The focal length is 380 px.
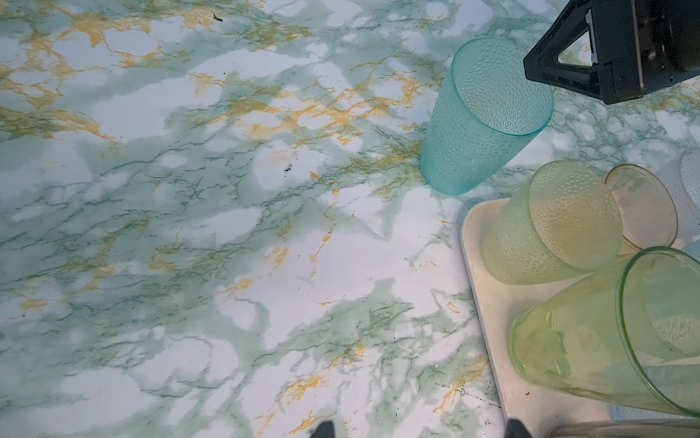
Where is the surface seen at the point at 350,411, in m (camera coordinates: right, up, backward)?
(0.003, -0.130, -0.274)

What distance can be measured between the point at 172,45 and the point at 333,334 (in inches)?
10.76

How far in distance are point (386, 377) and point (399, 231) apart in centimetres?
11.1

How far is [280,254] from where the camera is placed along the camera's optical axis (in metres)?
0.309

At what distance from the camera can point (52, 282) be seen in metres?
0.289

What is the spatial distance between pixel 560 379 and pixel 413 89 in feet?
0.921

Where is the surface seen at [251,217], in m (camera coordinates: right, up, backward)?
(-0.074, 0.002, -0.318)

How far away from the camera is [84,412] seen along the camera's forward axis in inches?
10.40

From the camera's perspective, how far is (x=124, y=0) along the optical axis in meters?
0.374

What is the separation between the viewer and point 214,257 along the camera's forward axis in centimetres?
30.4

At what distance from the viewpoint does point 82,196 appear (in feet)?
1.019

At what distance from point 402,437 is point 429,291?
10.4 centimetres

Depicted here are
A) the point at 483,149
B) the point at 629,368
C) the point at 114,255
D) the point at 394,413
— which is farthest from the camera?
the point at 114,255

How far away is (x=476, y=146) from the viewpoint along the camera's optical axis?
0.254 meters

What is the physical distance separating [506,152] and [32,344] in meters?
0.328

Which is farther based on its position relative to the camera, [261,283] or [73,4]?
[73,4]

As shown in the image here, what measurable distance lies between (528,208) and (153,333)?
10.37 inches

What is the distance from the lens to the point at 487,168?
28.0cm

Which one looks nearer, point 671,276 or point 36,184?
point 671,276

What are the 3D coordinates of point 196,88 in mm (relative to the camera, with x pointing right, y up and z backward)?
(-126, 104, -352)

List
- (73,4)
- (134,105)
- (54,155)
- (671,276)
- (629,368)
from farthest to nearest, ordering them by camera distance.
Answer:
(73,4)
(134,105)
(54,155)
(671,276)
(629,368)

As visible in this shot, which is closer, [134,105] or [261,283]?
[261,283]

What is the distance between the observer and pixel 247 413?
27.0 centimetres
